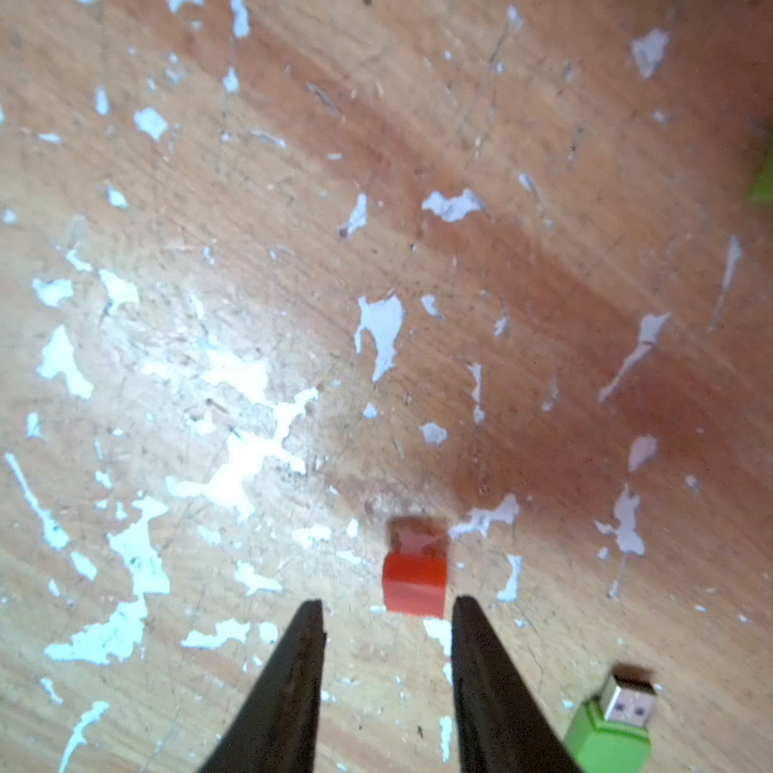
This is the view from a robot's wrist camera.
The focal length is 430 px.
Query: Camera-to-loose cap at (413, 575) range in inches? A rough figure will do.
Result: 4
